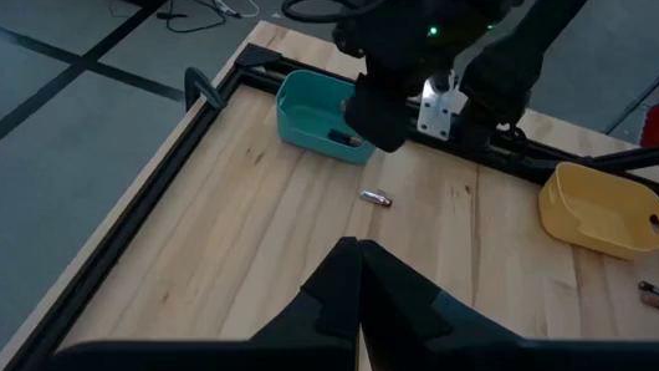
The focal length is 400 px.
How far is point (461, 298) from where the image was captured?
0.475m

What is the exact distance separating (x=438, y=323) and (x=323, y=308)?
0.060 feet

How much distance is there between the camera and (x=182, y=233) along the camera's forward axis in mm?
451

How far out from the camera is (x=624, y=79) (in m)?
2.470

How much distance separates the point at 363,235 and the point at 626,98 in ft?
8.282

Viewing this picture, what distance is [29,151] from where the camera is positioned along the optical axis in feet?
4.701

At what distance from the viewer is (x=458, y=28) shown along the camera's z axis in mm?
306

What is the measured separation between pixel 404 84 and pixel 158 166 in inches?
12.07

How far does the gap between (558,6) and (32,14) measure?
91.68 inches

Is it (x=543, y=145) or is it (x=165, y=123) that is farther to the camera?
(x=165, y=123)

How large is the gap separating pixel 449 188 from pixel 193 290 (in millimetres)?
370

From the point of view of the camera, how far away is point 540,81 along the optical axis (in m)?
2.279

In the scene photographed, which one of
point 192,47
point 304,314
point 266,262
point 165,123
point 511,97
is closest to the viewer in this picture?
point 304,314

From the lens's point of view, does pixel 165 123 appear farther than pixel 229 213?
Yes

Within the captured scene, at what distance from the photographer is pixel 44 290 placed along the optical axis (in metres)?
1.145

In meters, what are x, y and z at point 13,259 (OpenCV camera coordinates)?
(-0.963, 0.225, 1.186)

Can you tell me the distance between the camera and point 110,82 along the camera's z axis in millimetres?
1726

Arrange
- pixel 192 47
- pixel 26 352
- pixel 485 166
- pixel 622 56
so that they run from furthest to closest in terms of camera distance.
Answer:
pixel 622 56, pixel 192 47, pixel 485 166, pixel 26 352

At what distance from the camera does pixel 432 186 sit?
0.577m

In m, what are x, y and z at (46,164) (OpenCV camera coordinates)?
(-1.019, -0.074, 1.411)

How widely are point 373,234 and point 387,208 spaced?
0.158 feet

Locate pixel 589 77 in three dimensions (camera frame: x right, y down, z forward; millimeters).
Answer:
(1542, -637, 2404)

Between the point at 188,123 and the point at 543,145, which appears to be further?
the point at 543,145
